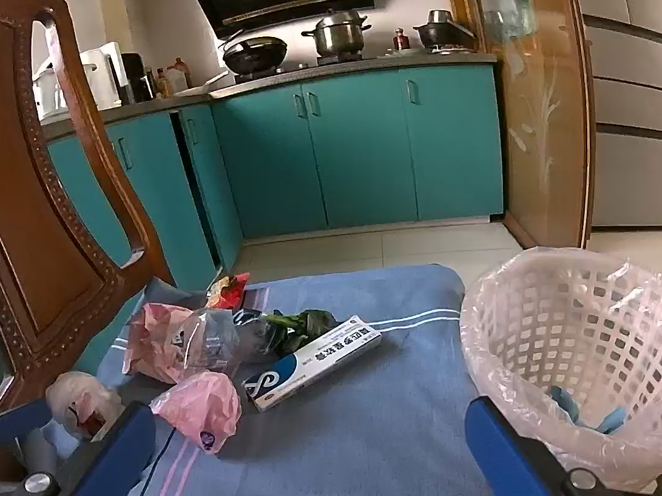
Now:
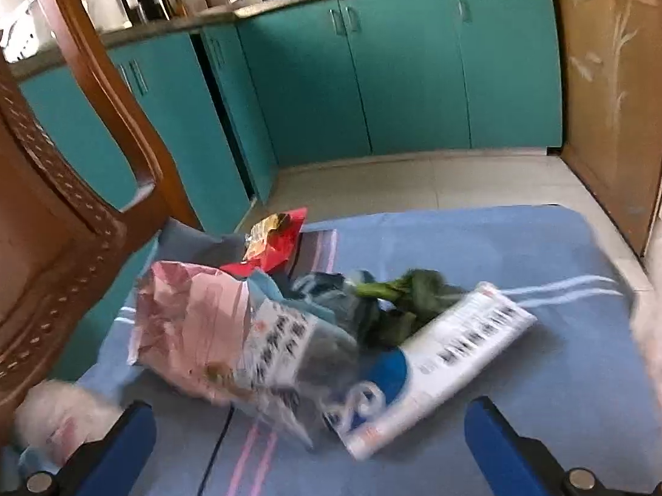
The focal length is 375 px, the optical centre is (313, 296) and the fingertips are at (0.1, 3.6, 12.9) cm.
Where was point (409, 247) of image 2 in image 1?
[315, 297]
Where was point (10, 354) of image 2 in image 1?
[46, 352]
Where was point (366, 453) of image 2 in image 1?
[266, 407]
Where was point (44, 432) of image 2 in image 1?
[68, 400]
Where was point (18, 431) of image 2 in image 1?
[47, 402]
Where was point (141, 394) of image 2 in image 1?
[134, 394]
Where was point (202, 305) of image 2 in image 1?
[177, 328]
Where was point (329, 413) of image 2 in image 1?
[248, 388]
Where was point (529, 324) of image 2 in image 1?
[378, 338]
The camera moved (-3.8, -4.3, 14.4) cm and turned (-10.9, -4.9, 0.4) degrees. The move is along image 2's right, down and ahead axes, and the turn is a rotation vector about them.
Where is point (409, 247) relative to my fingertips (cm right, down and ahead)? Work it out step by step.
Same point in image 1: (315, 297)
Lens distortion: small
With the camera's turn undone = (315, 297) rotated by (10.9, 4.9, -0.4) degrees = (347, 225)
Shift in x = 347 - 409 = -62 px
Pixels from centre = 347 - 313 = 34 px
Depth = (focal length · move right - pixels from centre · move ahead) / shift = (375 · (-3.8) - 34 · 14.4) / (-62) = (-1425 - 489.6) / (-62) = -1914.6 / (-62) = 30.9 cm
Right of the camera ≈ 8.1 cm
Down from the camera ≈ -4.2 cm
From the fingertips = (right, down, depth) - fingertips = (8.1, -4.2, 30.9) - (0.1, 3.6, 12.9) = (8.0, -7.8, 18.0) cm
Is that point where the fingertips would close? no
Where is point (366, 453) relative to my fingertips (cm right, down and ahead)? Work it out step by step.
Same point in image 1: (266, 407)
Lens distortion: small
With the camera's turn undone = (266, 407) rotated by (10.9, 4.9, -0.4) degrees = (300, 332)
Shift in y = 332 - 453 = -121 px
Pixels from centre = 332 - 296 = 36 px
Depth = (focal length · move down - pixels from centre · move ahead) / shift = (375 · (-4.3) - 36 · 14.4) / (-121) = (-1612.5 - 518.4) / (-121) = -2130.9 / (-121) = 17.6 cm
Right of the camera ≈ 2.7 cm
Down from the camera ≈ 7.9 cm
From the fingertips = (right, down, depth) - fingertips = (2.7, 7.9, 17.6) - (0.1, 3.6, 12.9) = (2.6, 4.3, 4.7) cm
Is that point where the fingertips would close? no
